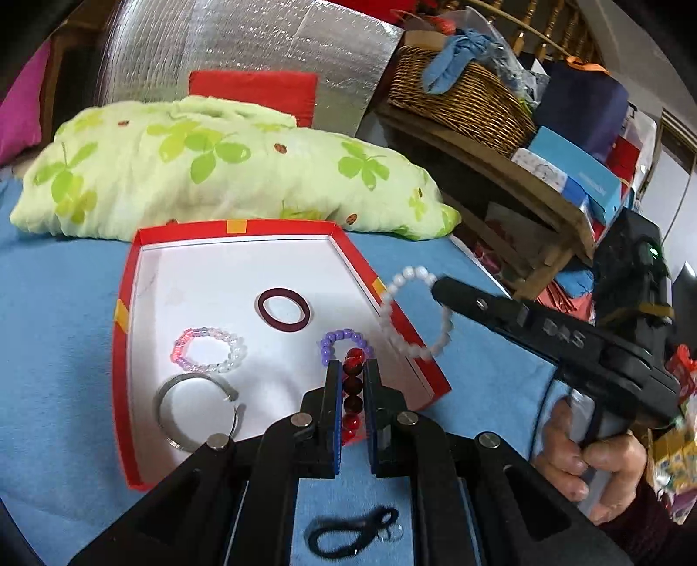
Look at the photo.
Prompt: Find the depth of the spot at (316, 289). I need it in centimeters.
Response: 29.6 centimeters

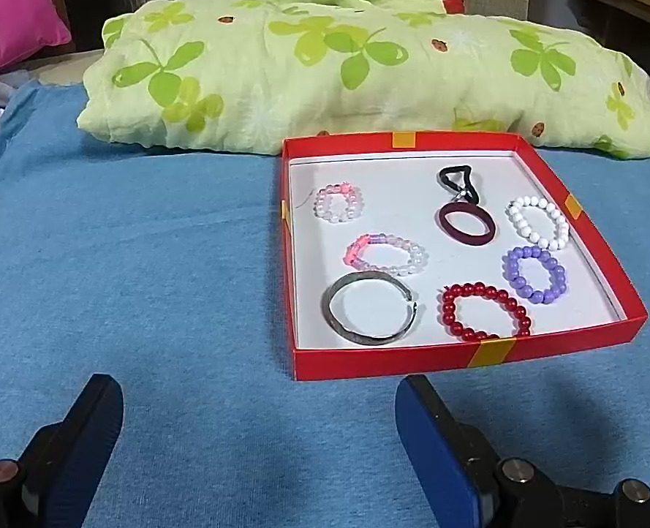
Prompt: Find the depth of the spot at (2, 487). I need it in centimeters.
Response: 6.0 centimeters

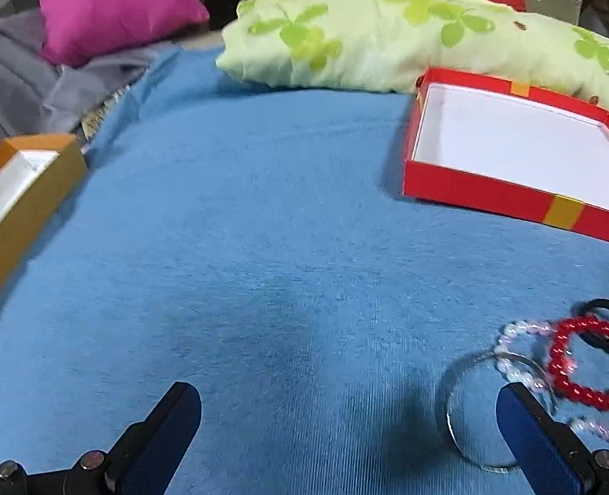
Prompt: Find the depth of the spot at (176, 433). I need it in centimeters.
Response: 8.6 centimeters

